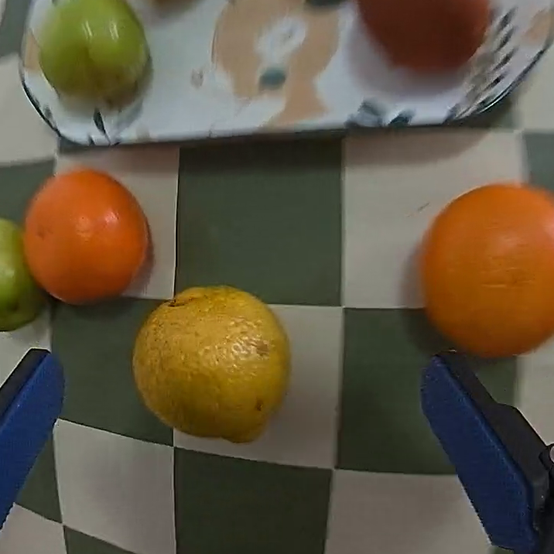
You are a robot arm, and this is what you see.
Estimate the yellow lemon located at (212, 366)'s real width, not how big it looks in the image. [cm] Format: JSON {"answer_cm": 5.8}
What depth would a depth sensor at the camera report for the yellow lemon located at (212, 366)? [cm] Format: JSON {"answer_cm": 15.8}
